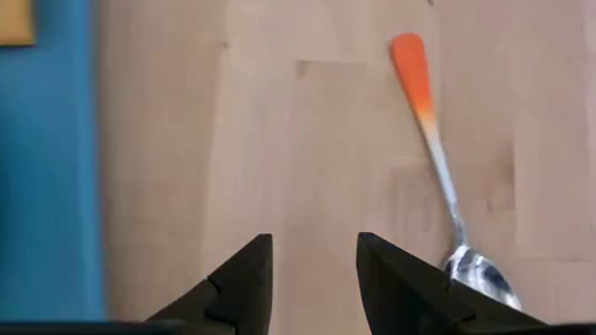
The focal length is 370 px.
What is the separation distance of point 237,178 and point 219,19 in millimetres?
103

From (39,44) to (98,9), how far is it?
42 millimetres

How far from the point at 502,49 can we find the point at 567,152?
7.7 centimetres

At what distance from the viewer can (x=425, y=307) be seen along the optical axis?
6.5 centimetres

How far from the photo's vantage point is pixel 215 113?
22.3 centimetres

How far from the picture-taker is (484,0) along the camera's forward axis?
253 millimetres

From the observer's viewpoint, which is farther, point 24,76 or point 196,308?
point 24,76

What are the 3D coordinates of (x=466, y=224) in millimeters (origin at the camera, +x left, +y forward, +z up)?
(-101, 224, -35)

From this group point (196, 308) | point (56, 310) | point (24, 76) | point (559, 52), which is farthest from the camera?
point (559, 52)

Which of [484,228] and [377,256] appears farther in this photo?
[484,228]

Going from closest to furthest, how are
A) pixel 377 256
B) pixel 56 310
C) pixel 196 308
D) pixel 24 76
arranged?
pixel 196 308 < pixel 377 256 < pixel 56 310 < pixel 24 76

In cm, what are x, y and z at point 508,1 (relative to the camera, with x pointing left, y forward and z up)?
(-13.9, 25.4, 11.0)

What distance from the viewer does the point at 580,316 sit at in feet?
0.721

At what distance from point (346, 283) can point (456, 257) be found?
0.067 meters

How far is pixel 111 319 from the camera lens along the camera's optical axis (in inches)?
7.62

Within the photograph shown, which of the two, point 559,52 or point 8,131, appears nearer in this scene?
point 8,131

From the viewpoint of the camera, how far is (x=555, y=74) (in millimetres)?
247

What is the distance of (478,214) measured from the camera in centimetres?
22.6

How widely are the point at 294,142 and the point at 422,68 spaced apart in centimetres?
9.4

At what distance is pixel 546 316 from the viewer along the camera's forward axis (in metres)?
0.218

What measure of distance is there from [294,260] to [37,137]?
0.167 meters

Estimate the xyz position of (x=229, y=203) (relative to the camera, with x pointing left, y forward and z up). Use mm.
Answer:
(41, 213, -21)

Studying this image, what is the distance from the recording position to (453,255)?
0.219 meters
